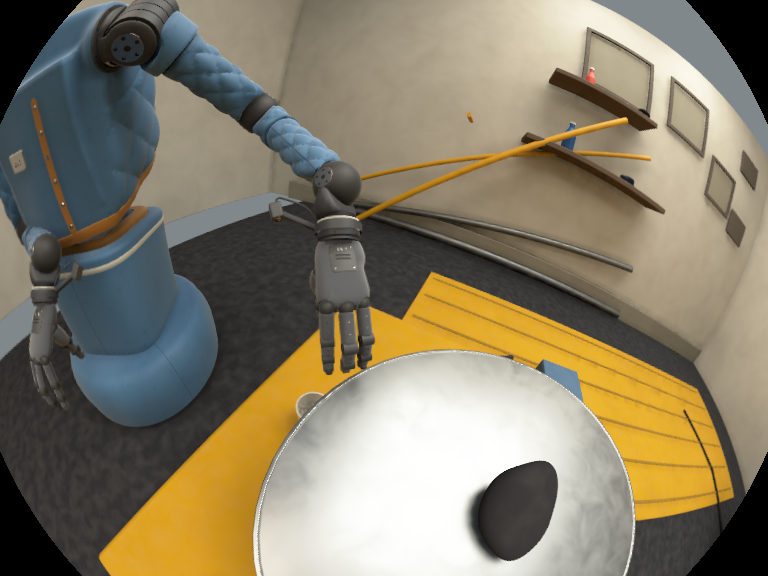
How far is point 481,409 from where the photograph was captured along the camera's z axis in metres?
0.322

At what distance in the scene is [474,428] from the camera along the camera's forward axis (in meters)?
0.294

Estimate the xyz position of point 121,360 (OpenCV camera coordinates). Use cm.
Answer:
(-65.6, 18.1, 36.1)

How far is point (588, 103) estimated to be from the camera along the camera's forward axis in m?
1.003

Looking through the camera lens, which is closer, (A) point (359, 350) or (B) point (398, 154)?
(A) point (359, 350)

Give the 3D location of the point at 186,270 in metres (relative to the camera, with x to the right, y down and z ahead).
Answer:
(-1.029, -0.091, 1.027)

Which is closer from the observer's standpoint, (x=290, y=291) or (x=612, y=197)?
(x=290, y=291)

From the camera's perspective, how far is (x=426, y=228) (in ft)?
6.328

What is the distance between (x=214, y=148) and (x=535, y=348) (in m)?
2.659

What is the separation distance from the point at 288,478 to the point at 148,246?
1.969 feet

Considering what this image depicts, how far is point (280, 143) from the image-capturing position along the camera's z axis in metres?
0.354

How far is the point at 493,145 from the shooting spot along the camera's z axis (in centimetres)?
147.9

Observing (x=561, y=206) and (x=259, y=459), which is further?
(x=561, y=206)

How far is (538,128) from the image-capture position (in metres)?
1.279

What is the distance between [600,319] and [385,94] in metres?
2.449

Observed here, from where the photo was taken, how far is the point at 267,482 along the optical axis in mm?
188

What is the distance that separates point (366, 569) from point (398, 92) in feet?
7.461

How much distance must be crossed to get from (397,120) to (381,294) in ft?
4.645

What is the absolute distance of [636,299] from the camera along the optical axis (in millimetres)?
1396

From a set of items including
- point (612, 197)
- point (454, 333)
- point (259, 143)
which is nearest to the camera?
point (454, 333)

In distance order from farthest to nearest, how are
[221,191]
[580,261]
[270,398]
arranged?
[221,191], [580,261], [270,398]

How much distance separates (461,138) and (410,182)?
1.758 ft

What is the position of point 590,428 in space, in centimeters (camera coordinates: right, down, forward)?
(36.7, 25.0, 29.0)
